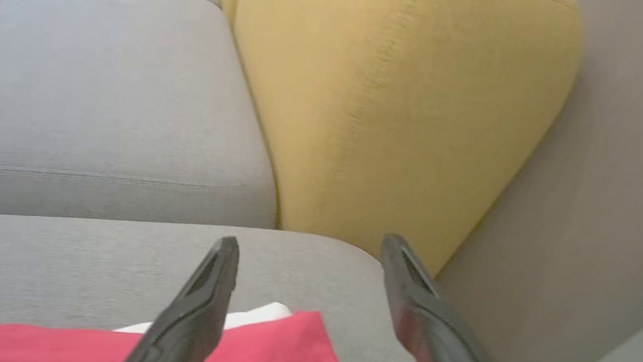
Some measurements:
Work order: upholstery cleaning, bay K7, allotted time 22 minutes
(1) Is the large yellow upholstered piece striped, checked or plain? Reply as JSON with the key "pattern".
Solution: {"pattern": "plain"}
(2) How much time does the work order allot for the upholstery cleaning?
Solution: 22 minutes
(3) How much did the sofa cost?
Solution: Can't tell from the photo.
(4) how far the yellow backrest at (404, 73) from the spot at (440, 168)
Solution: 14.1 centimeters.
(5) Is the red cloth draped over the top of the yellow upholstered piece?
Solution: No, it isn't.
